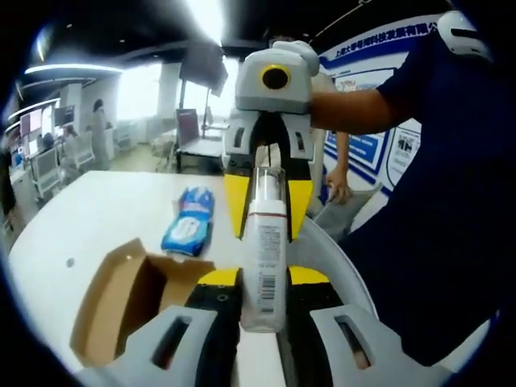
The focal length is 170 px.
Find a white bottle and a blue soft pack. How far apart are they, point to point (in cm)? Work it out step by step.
White bottle: at (264, 264), depth ≈ 9.7 cm
Blue soft pack: at (187, 235), depth ≈ 41.1 cm
Difference in the image plane ≈ 21.8 cm
Depth difference = 41.1 − 9.7 = 31.4 cm
Total distance = √(difference in the image plane² + depth difference²) = √(21.8² + 31.4²) = 38.2 cm
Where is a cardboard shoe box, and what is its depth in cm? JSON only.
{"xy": [137, 282], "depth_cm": 21.6}
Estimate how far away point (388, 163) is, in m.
1.239
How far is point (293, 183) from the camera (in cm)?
13.2
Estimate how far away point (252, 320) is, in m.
0.081
